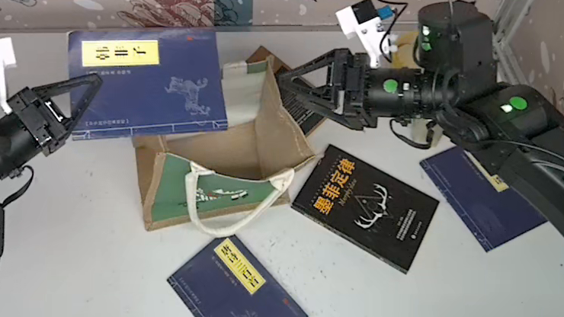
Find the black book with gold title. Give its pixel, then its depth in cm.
(382, 213), 93.5 cm
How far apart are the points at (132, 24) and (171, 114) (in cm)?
63.4
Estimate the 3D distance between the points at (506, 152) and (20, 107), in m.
0.48
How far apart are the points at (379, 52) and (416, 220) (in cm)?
42.4
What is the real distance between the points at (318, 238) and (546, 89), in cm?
58.7
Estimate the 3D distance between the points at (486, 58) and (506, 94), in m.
0.04
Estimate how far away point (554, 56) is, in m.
1.10
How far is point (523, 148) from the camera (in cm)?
49.7
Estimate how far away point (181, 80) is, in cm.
68.1
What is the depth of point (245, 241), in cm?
91.9
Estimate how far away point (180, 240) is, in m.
0.92
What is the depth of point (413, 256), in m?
0.89
